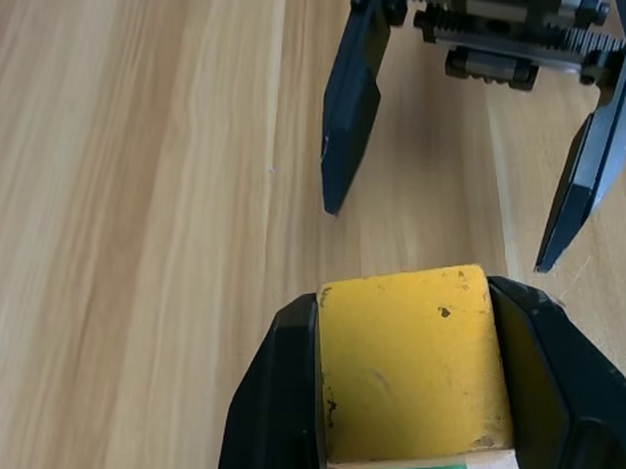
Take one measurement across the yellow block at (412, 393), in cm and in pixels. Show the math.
Physical size ≈ 3.8 cm
Endpoints: (398, 274), (421, 459)
Size in the image = √((421 − 398)² + (459 − 274)²) = 186 px
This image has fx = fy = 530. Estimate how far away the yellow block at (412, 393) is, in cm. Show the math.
Depth = focal length × physical size / size in the image = 530 × 3.8 / 186 = 10.8 cm
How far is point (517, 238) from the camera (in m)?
0.291
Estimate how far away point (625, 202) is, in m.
0.289
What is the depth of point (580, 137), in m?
0.172
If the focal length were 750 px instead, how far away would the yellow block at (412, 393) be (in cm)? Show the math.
Depth = focal length × physical size / size in the image = 750 × 3.8 / 186 = 15.3 cm
